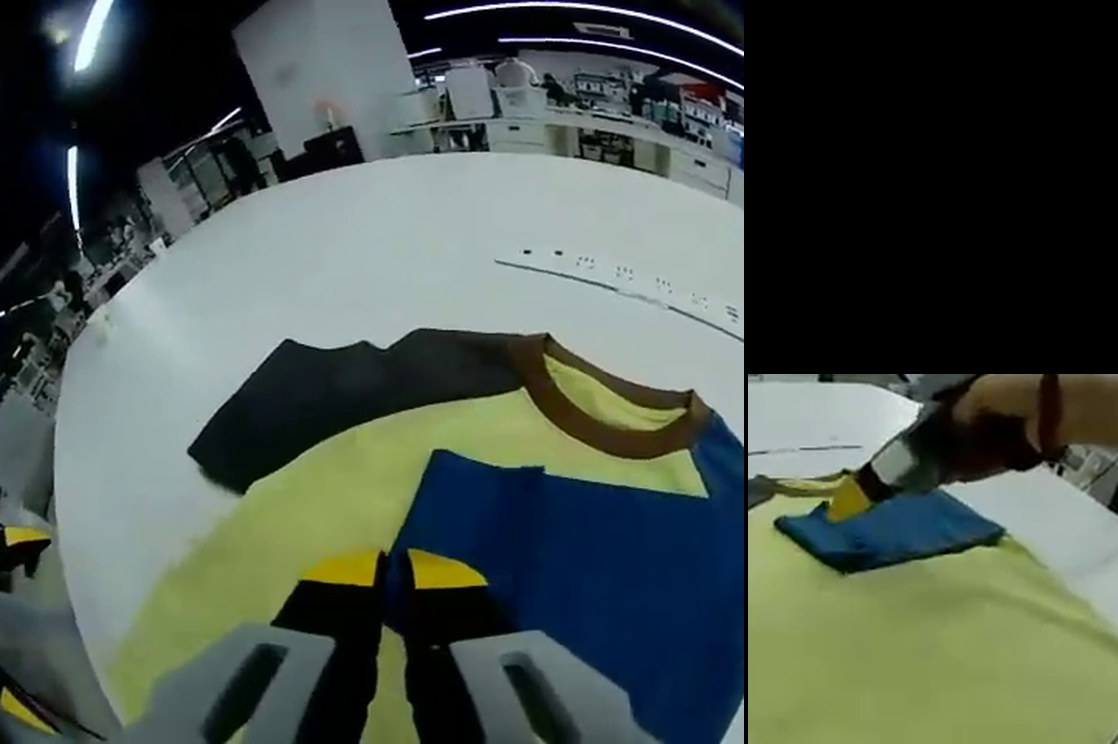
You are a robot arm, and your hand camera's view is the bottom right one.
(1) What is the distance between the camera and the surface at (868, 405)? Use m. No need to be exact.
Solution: 0.96 metres
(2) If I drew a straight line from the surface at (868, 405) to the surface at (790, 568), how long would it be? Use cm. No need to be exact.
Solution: 77 centimetres
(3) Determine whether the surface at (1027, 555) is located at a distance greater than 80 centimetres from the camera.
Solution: no
